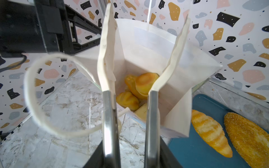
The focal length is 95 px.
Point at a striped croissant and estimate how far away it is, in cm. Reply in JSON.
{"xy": [211, 132], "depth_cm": 27.6}
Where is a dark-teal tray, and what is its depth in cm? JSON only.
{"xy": [196, 152], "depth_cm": 29.5}
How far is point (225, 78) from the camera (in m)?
0.400
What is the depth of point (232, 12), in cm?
26.3
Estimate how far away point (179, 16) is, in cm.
34.4
